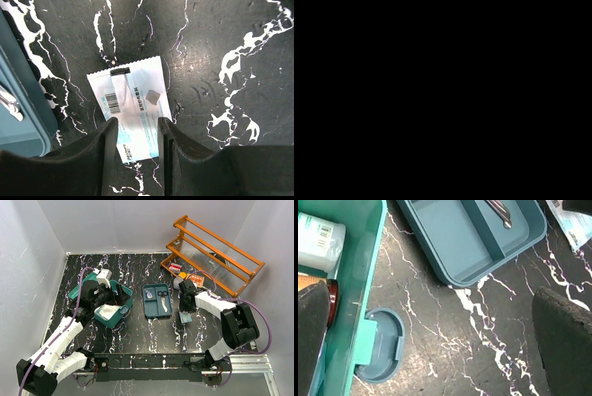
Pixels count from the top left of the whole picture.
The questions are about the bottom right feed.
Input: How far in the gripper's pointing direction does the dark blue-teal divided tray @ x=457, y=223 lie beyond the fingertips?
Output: 7.9 in.
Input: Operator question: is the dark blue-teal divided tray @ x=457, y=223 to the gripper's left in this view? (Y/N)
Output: N
